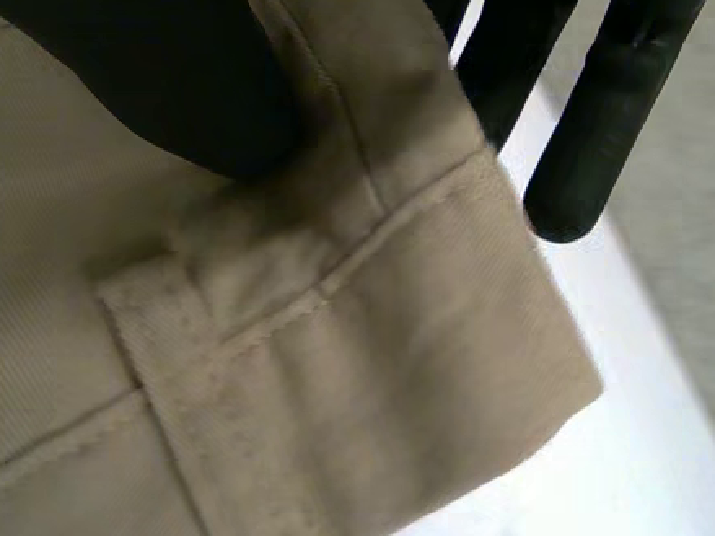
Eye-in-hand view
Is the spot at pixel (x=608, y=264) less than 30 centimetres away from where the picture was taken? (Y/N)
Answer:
N
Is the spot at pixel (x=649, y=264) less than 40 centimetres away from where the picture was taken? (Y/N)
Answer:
N
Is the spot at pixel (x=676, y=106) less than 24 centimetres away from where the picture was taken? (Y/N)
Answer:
N
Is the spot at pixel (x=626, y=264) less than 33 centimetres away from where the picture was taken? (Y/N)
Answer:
N
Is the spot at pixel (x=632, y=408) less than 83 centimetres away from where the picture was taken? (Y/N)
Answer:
Y
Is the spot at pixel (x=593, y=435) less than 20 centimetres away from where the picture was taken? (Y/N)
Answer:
N
